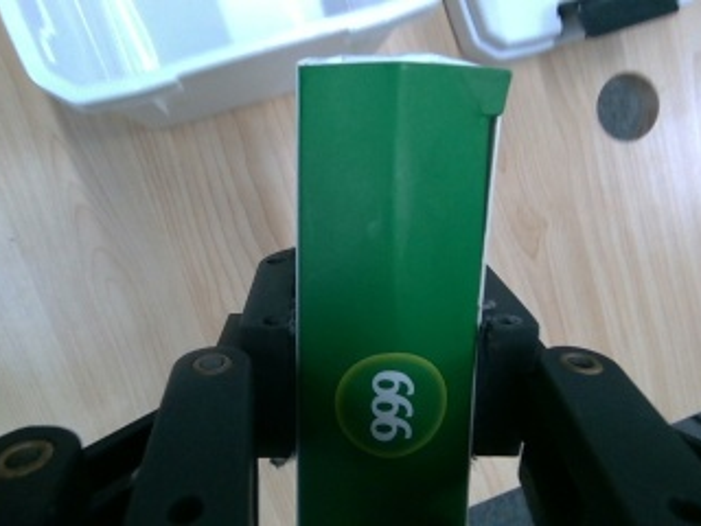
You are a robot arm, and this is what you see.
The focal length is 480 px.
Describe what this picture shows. A black gripper holds a green box above a light wood-grain surface, with white plastic containers near the top edge.
What's the camera's distance to the box @ x=388, y=272, in millimetres? Digits only. 70
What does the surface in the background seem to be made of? It seems to be made of light wood or a wood-look material.
Pixel x=187, y=180 — depth, in millimetres? Digits only. 309
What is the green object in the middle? It is a long box with the number 999 printed in a circle on it.
What's the distance to pixel x=391, y=275 from the camera position, in millimetres? Digits only. 70
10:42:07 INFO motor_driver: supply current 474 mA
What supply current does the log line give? 474 mA
i need the depth for pixel x=384, y=476
Give it in millimetres. Digits only. 77
